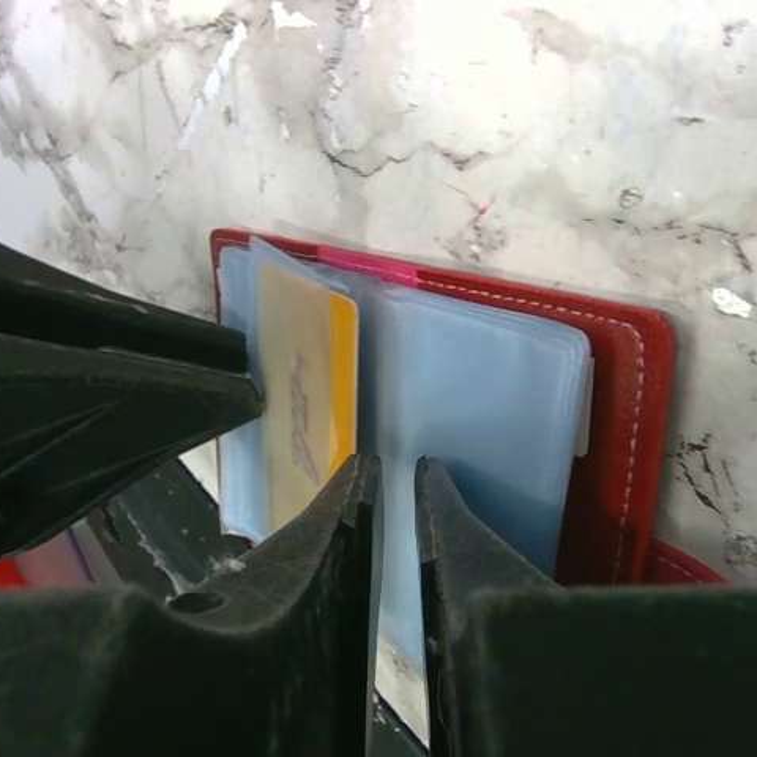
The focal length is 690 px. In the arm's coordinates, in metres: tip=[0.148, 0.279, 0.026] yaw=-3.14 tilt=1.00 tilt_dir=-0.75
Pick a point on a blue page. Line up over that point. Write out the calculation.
Blue page: pixel (475, 395)
Spot straight below the gripper: (448, 453)
Error right in the image ~ 0.018 m
Error up in the image ~ 0.019 m
Image right, in the arm's axes = (cos(yaw), sin(yaw)) = (cos(-3.14), sin(-3.14)) = (-1.000, -0.002)
Image up, in the arm's axes = (-sin(yaw), cos(yaw)) = (0.002, -1.000)
Move = error right * image right + error up * image up = 0.018 * (-1.000, -0.002) + 0.019 * (0.002, -1.000) = (-0.018, -0.019) m
New position = tip + move = (0.148, 0.279) + (-0.018, -0.019) = (0.130, 0.260) m
Length of the move = sqrt((-0.018)**2 + (-0.019)**2) = 0.026 m
Already lined up (within 0.02 m)? 0.026 >= 0.02, so no
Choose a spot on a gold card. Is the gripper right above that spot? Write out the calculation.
Gold card: pixel (302, 395)
Spot straight below the gripper: (448, 453)
Error right in the image ~ -0.037 m
Error up in the image ~ 0.009 m
Image right, in the arm's axes = (cos(yaw), sin(yaw)) = (cos(-3.14), sin(-3.14)) = (-1.000, -0.002)
Image up, in the arm's axes = (-sin(yaw), cos(yaw)) = (0.002, -1.000)
Move = error right * image right + error up * image up = -0.037 * (-1.000, -0.002) + 0.009 * (0.002, -1.000) = (0.037, -0.009) m
New position = tip + move = (0.148, 0.279) + (0.037, -0.009) = (0.185, 0.270) m
Length of the move = sqrt(0.037**2 + (-0.009)**2) = 0.038 m
Lined up (within 0.02 m)? 0.038 >= 0.02, so no
